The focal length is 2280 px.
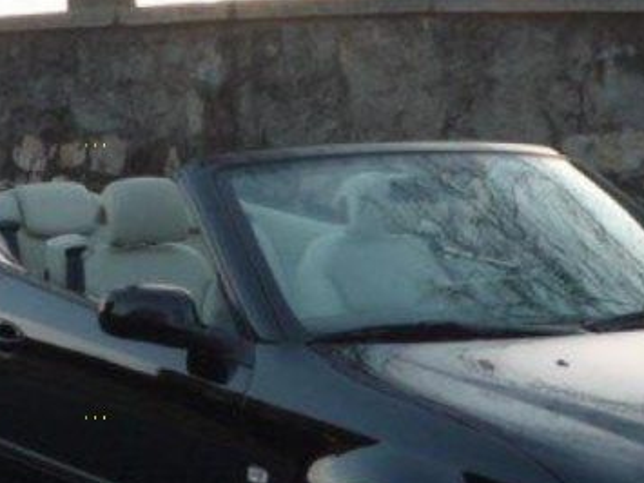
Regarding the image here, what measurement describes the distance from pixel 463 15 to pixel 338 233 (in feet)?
13.0

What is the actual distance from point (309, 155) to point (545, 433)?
1613 mm

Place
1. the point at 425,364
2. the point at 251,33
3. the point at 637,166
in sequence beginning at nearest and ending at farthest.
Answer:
the point at 425,364
the point at 637,166
the point at 251,33

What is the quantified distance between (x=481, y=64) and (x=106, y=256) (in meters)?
3.38

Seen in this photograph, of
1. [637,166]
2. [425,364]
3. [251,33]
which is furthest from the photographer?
[251,33]

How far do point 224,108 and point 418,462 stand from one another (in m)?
6.47

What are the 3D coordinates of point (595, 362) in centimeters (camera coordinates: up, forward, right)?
(-27, 511, 62)

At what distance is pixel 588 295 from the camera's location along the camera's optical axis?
5.66m

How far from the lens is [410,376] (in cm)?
494

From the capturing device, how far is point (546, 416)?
15.3ft

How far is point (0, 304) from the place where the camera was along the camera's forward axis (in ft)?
20.3

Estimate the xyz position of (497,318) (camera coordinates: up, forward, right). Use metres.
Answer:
(-0.18, 5.42, 0.42)

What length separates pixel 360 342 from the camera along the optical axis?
205 inches

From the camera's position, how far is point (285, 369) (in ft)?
16.8

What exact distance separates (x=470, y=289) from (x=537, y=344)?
0.34 m

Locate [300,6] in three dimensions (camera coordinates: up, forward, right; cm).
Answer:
(106, 1037, -10)

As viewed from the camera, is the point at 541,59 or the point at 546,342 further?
the point at 541,59

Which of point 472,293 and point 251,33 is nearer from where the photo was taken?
point 472,293

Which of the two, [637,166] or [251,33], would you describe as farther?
[251,33]

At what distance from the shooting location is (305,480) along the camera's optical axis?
4.87 meters

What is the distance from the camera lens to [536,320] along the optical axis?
5.45m

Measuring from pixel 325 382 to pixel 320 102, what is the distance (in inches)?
212

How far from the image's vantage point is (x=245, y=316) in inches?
209
